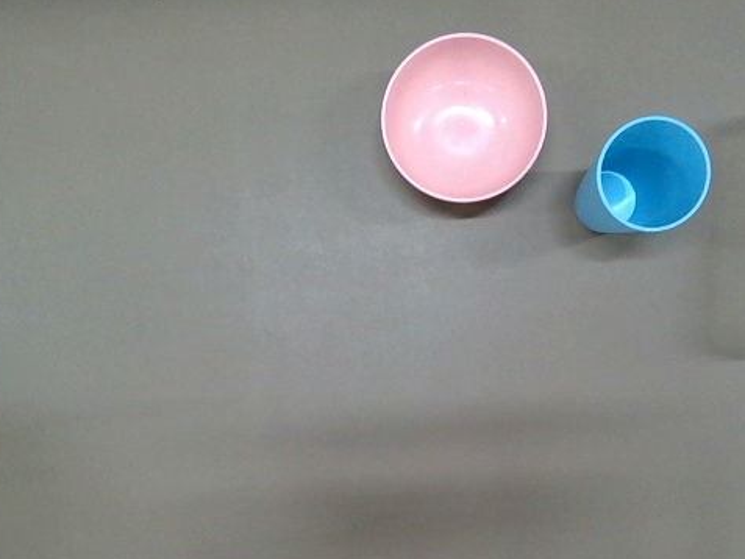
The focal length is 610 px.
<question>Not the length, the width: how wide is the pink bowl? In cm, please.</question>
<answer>14 cm</answer>
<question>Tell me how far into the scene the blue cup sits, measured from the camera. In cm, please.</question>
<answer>52 cm</answer>
